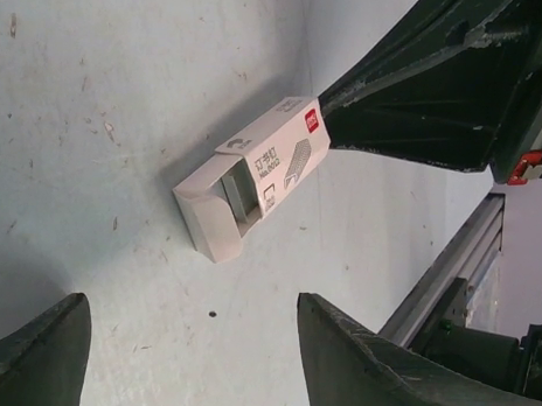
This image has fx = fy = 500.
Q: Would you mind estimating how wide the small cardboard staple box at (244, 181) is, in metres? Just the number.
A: 0.032
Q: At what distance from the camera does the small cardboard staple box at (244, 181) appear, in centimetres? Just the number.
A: 18.4
